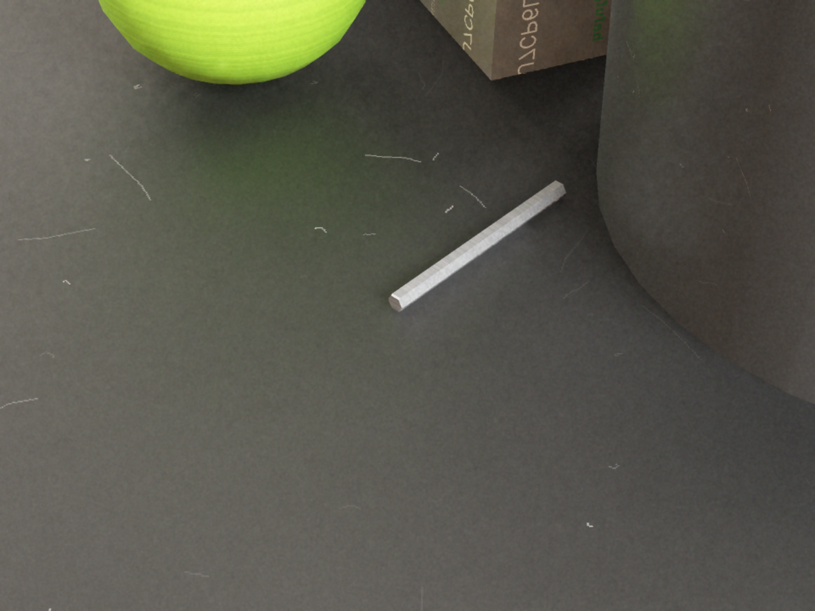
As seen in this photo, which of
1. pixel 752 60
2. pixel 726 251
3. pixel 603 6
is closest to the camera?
pixel 752 60

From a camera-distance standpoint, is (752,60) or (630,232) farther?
(630,232)

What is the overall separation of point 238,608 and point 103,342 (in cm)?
9.0

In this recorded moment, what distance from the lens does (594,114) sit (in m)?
0.470

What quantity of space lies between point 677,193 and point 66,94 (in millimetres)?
191

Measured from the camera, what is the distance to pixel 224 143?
1.490ft

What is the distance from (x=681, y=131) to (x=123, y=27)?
0.169 m

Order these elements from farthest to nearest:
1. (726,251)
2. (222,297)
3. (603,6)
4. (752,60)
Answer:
(603,6) > (222,297) > (726,251) > (752,60)

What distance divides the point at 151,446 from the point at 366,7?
20.4 cm

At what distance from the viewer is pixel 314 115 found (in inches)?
18.35

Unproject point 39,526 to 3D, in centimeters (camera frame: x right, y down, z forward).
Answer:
(-7.8, 4.7, 34.3)

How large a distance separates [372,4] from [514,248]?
5.18 inches

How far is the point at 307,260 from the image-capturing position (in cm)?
41.4

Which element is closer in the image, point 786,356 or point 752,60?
point 752,60

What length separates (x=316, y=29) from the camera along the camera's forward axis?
44.7 centimetres

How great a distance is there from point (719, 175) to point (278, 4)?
137 mm

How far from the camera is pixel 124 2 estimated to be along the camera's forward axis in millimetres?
441

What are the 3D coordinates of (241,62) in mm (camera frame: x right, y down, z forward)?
(-46, -68, 447)

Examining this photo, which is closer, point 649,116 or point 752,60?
point 752,60

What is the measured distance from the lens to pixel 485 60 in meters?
0.482

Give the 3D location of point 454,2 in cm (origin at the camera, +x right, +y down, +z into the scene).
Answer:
(1.4, -9.3, 49.2)

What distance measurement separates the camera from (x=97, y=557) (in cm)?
33.7

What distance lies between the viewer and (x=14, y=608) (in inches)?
12.83
